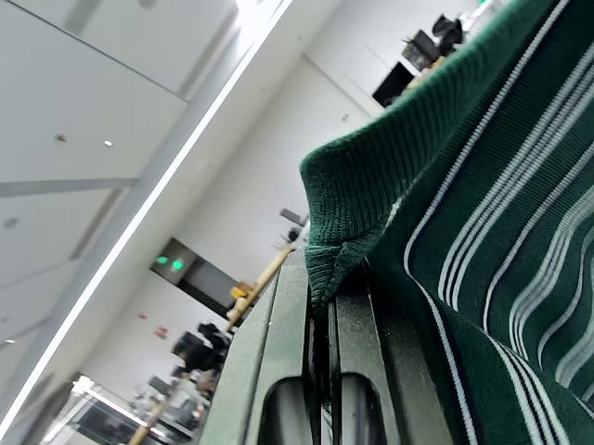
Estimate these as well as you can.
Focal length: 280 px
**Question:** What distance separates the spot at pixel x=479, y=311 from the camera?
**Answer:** 125 mm

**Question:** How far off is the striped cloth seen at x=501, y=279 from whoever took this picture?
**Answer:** 125 mm

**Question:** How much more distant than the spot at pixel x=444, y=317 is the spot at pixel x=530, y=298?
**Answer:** 54 mm

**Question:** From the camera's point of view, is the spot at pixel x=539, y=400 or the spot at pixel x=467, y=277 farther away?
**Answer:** the spot at pixel x=467, y=277

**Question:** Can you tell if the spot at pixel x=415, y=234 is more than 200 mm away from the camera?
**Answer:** no

